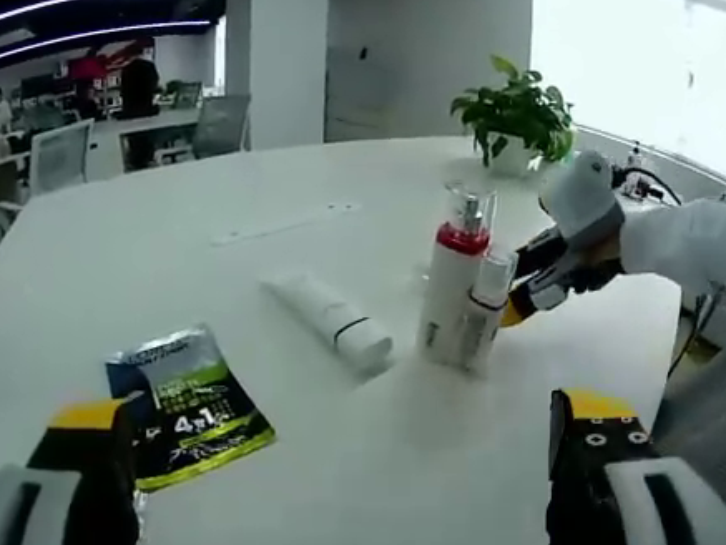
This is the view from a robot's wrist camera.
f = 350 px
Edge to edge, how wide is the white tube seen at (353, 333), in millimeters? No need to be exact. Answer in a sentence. The white tube seen at (353, 333) is approximately 43 mm in width.
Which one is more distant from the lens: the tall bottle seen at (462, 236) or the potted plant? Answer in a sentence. In this photo, of the tall bottle seen at (462, 236) and the potted plant, the more distant one is the potted plant.
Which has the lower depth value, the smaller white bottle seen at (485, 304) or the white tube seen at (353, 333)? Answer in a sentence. Of the smaller white bottle seen at (485, 304) and the white tube seen at (353, 333), the camera is closer to the smaller white bottle.
